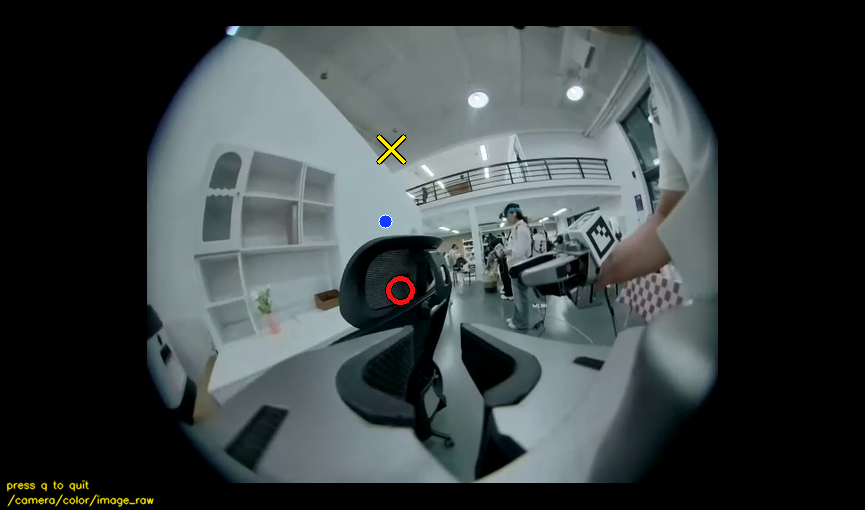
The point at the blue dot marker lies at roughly 1.68 m from the camera.
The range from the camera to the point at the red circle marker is 0.28 m.
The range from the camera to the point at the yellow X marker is 4.99 m.
